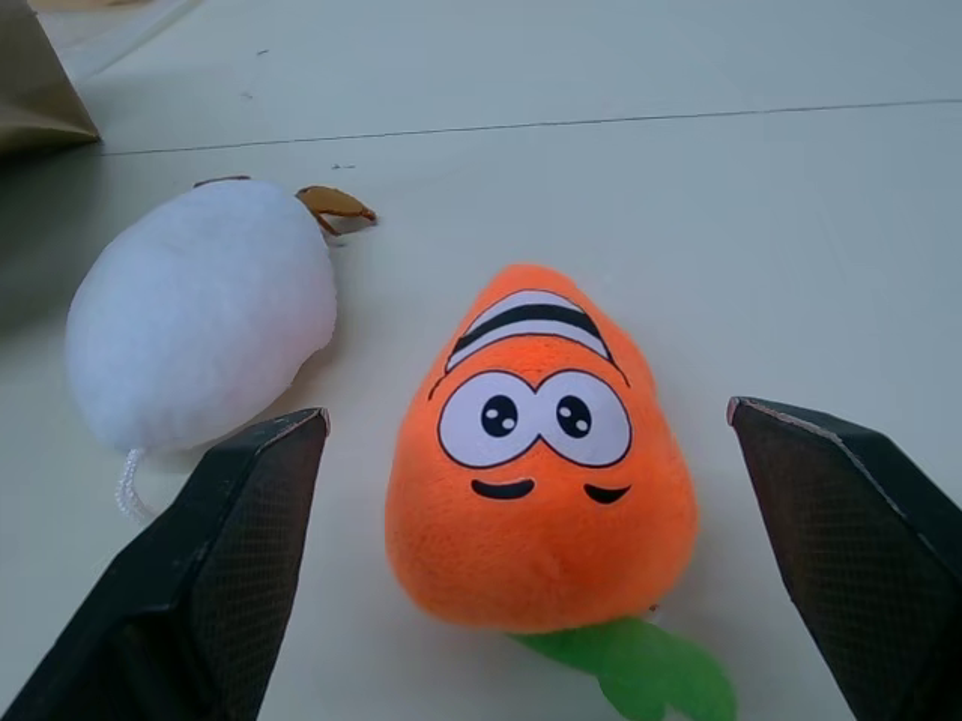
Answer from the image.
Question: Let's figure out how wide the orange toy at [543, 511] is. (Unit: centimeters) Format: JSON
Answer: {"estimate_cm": 6.0}

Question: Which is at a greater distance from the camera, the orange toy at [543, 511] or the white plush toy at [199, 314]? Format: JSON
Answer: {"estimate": "white plush toy"}

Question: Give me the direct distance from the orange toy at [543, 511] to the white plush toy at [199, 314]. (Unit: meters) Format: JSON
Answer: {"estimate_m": 0.099}

